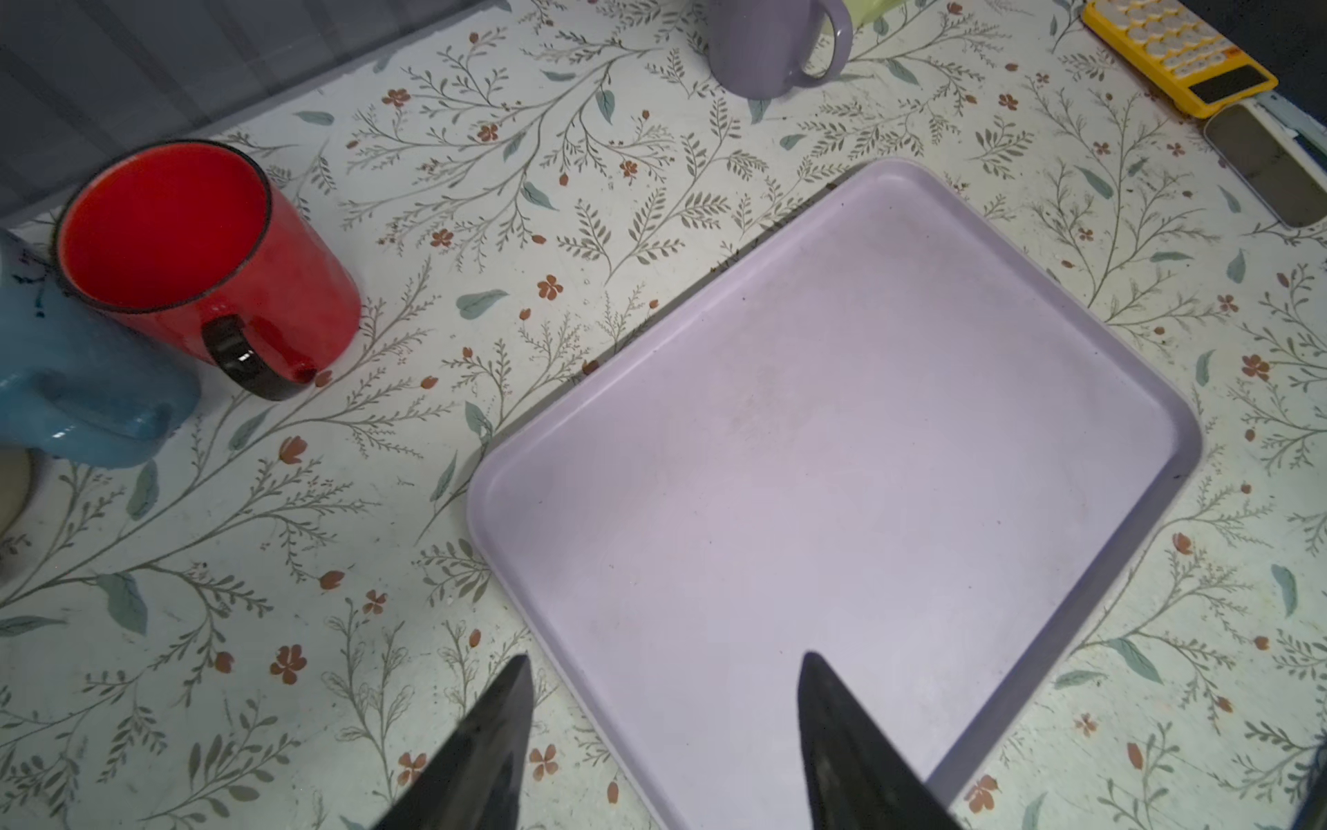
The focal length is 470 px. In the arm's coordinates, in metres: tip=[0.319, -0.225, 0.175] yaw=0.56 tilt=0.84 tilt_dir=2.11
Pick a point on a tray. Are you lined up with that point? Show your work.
Tray: at (873, 465)
Spot straight below the gripper: (653, 638)
Error right in the picture ≈ 0.131 m
Error up in the picture ≈ 0.087 m
Picture right, in the arm's axes = (cos(yaw), sin(yaw)) = (cos(0.56), sin(0.56)) = (0.847, 0.531)
Picture up, in the arm's axes = (-sin(yaw), cos(yaw)) = (-0.531, 0.847)
Move = error right · picture right + error up · picture up = 0.131 · (0.847, 0.531) + 0.087 · (-0.531, 0.847) = (0.065, 0.143) m
Target = tip + move = (0.319, -0.225) + (0.065, 0.143) = (0.384, -0.082) m
Distance to move = √(0.065² + 0.143²) = 0.157 m
Lined up (within 0.02 m)? 0.157 ≥ 0.02, so no
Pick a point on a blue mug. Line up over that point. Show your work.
Blue mug: at (117, 419)
Spot straight below the gripper: (653, 638)
Error right in the picture ≈ -0.261 m
Error up in the picture ≈ 0.095 m
Picture right, in the arm's axes = (cos(yaw), sin(yaw)) = (cos(0.56), sin(0.56)) = (0.847, 0.531)
Picture up, in the arm's axes = (-sin(yaw), cos(yaw)) = (-0.531, 0.847)
Move = error right · picture right + error up · picture up = -0.261 · (0.847, 0.531) + 0.095 · (-0.531, 0.847) = (-0.272, -0.058) m
Target = tip + move = (0.319, -0.225) + (-0.272, -0.058) = (0.047, -0.283) m
Distance to move = √((-0.272)² + (-0.058)²) = 0.278 m
Lined up to begin with (within 0.02 m)? 0.278 ≥ 0.02, so no
